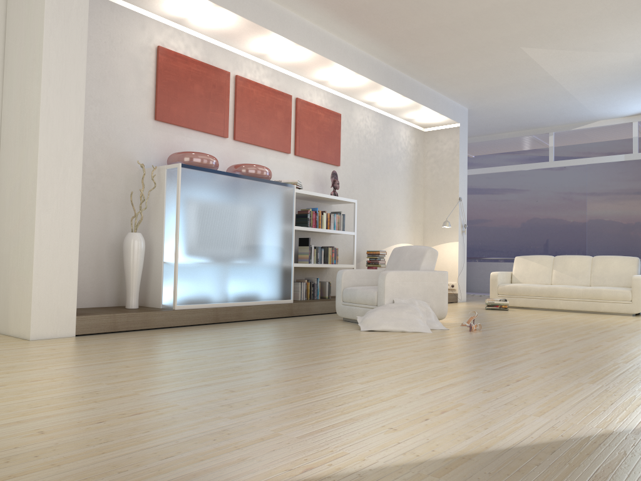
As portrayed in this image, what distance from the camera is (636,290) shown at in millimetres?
7660

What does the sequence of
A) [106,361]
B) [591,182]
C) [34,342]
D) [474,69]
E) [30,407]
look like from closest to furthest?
[30,407]
[106,361]
[34,342]
[474,69]
[591,182]

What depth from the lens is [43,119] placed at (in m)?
4.27

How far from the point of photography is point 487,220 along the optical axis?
16415 millimetres

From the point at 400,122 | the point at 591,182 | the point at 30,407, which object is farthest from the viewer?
the point at 591,182

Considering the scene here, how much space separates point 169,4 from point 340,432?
16.5 feet

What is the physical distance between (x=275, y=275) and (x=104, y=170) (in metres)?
2.13

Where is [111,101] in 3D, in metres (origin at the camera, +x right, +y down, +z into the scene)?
(-2.06, -1.37, 5.49)

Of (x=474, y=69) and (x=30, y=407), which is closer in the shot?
(x=30, y=407)

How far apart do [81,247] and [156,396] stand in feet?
10.4

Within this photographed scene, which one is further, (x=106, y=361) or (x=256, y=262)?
(x=256, y=262)

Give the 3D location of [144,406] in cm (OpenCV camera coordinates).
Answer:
(-74, 70, 235)

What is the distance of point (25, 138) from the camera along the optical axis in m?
4.39

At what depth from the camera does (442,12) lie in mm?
6472

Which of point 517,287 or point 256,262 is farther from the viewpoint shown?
point 517,287

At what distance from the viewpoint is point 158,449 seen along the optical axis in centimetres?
181

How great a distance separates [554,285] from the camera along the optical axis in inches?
335

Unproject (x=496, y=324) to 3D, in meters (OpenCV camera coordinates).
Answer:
(1.96, 0.93, 6.19)

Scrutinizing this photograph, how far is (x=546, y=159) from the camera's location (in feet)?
54.2

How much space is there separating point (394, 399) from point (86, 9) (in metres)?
4.00

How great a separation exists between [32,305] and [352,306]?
312 cm

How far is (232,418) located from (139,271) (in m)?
3.39

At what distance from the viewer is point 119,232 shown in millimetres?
5538
